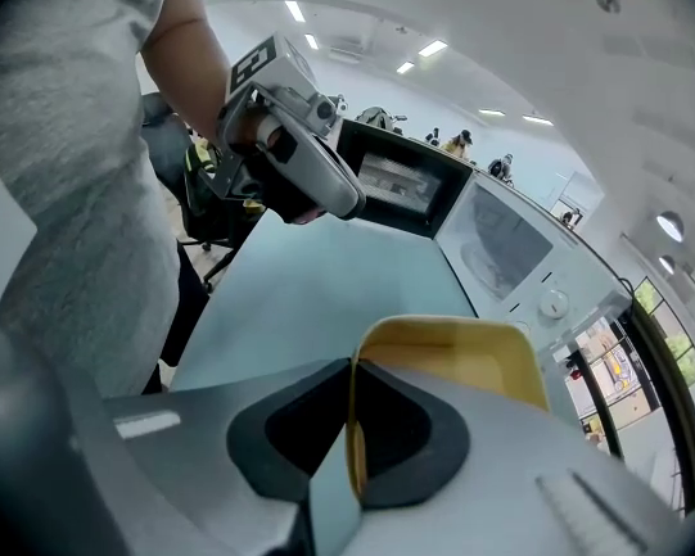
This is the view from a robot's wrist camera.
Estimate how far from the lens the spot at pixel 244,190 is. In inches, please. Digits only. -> 7
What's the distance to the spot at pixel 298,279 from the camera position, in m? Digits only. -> 0.35
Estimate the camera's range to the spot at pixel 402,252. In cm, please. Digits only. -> 49
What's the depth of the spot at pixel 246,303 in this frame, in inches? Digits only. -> 12
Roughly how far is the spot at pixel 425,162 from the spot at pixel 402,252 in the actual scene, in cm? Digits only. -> 24
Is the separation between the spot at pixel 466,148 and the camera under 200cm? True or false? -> False
